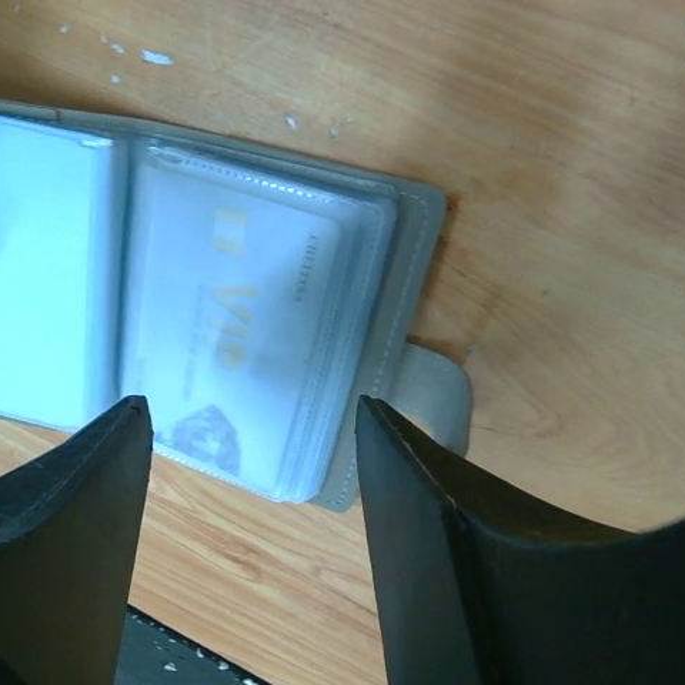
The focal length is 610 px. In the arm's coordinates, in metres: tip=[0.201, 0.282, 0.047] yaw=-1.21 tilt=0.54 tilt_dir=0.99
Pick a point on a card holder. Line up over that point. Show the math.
Card holder: pixel (219, 300)
Where the gripper would land: (258, 371)
Offset right in the image ~ -0.010 m
Offset up in the image ~ 0.020 m
Image right, in the arm's axes = (cos(yaw), sin(yaw)) = (cos(-1.21), sin(-1.21)) = (0.353, -0.936)
Image up, in the arm's axes = (-sin(yaw), cos(yaw)) = (0.936, 0.353)
Move = offset right * image right + offset up * image up = -0.010 * (0.353, -0.936) + 0.020 * (0.936, 0.353) = (0.015, 0.016) m
Target = tip + move = (0.201, 0.282) + (0.015, 0.016) = (0.216, 0.298) m
Distance to move = sqrt(0.015**2 + 0.016**2) = 0.022 m
Already lined up (within 0.02 m)? 0.022 >= 0.02, so no
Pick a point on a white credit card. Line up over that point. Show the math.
White credit card: pixel (234, 250)
Where the gripper would land: (258, 371)
Offset right in the image ~ -0.006 m
Offset up in the image ~ 0.033 m
Image right, in the arm's axes = (cos(yaw), sin(yaw)) = (cos(-1.21), sin(-1.21)) = (0.353, -0.936)
Image up, in the arm's axes = (-sin(yaw), cos(yaw)) = (0.936, 0.353)
Move = offset right * image right + offset up * image up = -0.006 * (0.353, -0.936) + 0.033 * (0.936, 0.353) = (0.029, 0.017) m
Target = tip + move = (0.201, 0.282) + (0.029, 0.017) = (0.230, 0.299) m
Distance to move = sqrt(0.029**2 + 0.017**2) = 0.034 m
Already lined up (within 0.02 m)? 0.034 >= 0.02, so no
